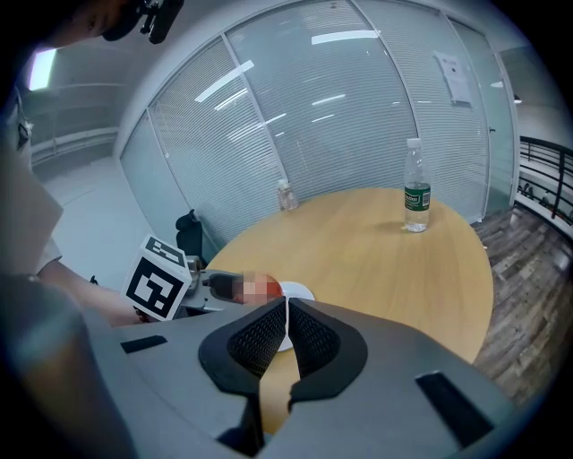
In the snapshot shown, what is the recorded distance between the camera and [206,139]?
2.896 ft

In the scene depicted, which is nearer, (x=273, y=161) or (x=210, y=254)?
(x=273, y=161)

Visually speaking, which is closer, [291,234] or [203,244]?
[291,234]

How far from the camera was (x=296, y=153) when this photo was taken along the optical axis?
86.4 centimetres

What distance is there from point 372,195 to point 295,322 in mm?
659

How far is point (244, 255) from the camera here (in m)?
0.516

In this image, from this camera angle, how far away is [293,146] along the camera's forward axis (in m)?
0.844

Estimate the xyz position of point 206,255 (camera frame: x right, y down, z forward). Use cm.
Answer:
(-98.7, 31.0, 148.4)

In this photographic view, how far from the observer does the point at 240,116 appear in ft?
2.566

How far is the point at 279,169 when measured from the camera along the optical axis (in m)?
0.935

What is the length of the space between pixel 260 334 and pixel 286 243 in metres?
0.419

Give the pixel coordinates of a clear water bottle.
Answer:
(415,188)

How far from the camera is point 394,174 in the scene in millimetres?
798

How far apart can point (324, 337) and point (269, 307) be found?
0.044 m

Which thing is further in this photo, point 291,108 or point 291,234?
point 291,108

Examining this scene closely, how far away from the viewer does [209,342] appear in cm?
4.3

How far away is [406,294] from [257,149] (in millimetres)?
1080

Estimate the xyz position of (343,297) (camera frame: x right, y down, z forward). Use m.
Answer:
(0.103, 0.124, 0.226)

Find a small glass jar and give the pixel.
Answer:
(285, 194)
